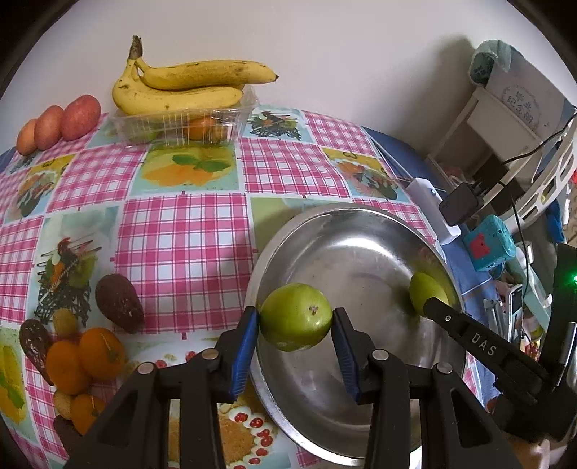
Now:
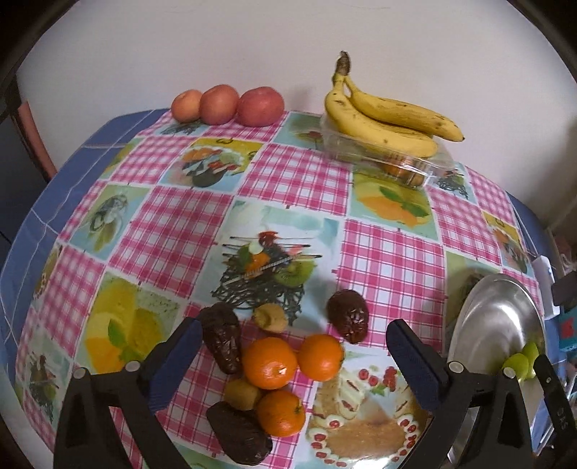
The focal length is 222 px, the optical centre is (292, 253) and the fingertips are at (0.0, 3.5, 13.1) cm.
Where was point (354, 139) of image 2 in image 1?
[136, 117]
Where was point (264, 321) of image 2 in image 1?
[56, 327]
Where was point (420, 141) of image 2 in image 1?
[213, 93]
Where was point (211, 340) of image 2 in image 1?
[29, 354]
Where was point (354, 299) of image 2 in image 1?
[111, 284]
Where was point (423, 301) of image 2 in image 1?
[219, 264]
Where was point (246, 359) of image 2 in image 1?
[47, 367]
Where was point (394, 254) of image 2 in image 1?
[175, 220]
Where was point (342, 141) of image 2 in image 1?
[126, 124]
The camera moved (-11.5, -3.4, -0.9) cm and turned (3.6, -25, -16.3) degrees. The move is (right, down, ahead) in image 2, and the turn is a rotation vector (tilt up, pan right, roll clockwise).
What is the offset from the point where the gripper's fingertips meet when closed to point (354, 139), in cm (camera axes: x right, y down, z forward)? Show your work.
In image 1: (136, 117)
Lens distortion: too large to triangulate
Depth by eye ≈ 22.7 cm
Right of the camera ≈ 7.3 cm
Down from the camera ≈ -13.3 cm
Offset = (right, down, depth) − fingertips = (7.3, -13.3, 22.7) − (0.0, 3.5, 13.1) = (7.3, -16.8, 9.6) cm
Between the fingers? no
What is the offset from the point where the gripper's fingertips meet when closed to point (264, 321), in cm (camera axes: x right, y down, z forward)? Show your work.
In image 1: (56, 327)
Lens distortion: too large to triangulate
Depth by eye ≈ 16.3 cm
Right of the camera ≈ -2.1 cm
Down from the camera ≈ 5.2 cm
Offset = (right, down, depth) − fingertips = (-2.1, 5.2, 16.3) − (0.0, 3.5, 13.1) = (-2.1, 1.7, 3.2) cm
Between the fingers? no
